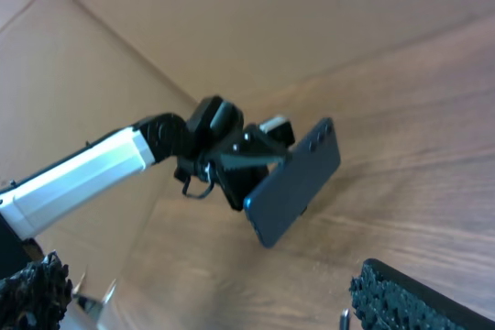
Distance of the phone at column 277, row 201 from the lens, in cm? Estimated at 32.9 centimetres.
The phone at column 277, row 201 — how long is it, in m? Somewhere around 0.142 metres.
